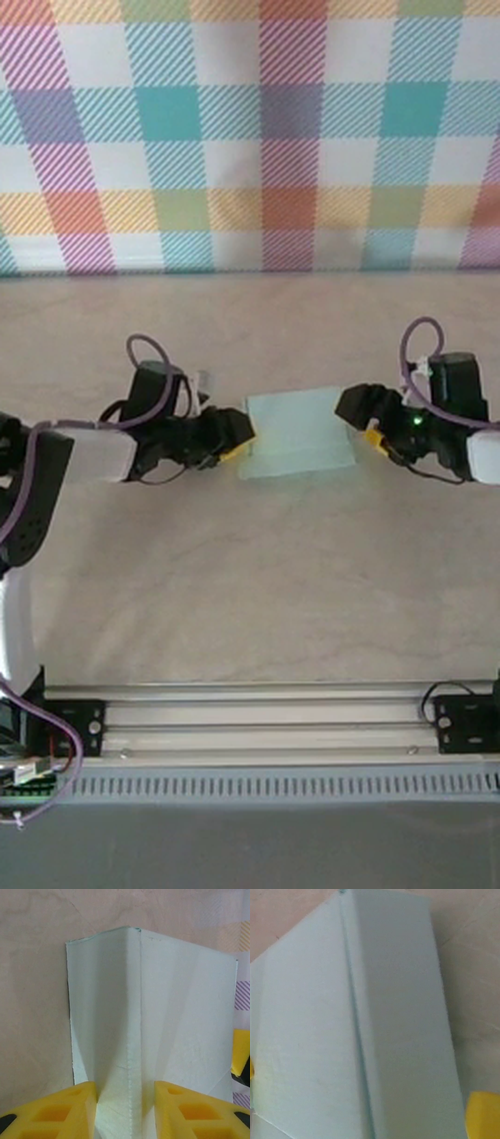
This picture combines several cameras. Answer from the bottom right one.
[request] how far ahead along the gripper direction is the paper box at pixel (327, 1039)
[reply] 0.032 m along the approach axis.
